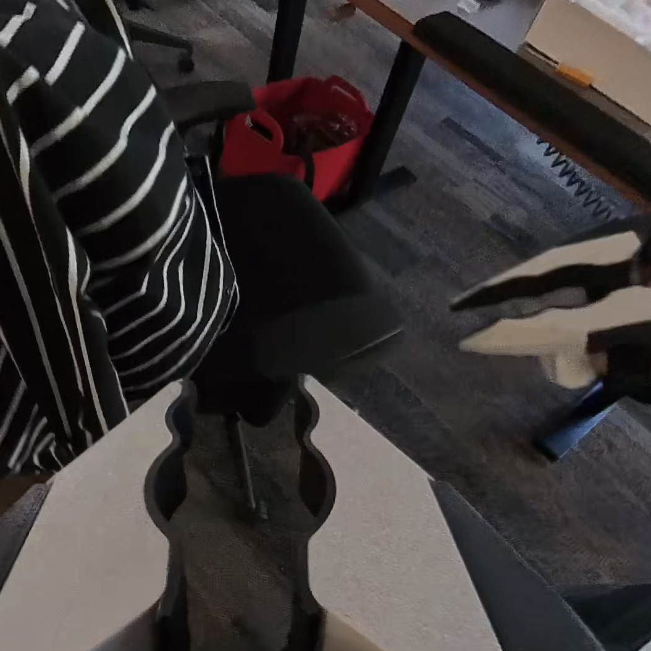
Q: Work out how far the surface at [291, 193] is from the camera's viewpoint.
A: 114.5 centimeters
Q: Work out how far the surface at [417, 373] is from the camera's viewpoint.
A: 154.1 centimeters
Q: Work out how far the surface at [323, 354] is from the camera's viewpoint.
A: 70.8 centimeters
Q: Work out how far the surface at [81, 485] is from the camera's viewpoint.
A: 8.3 centimeters
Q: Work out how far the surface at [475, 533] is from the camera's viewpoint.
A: 8.2 centimeters
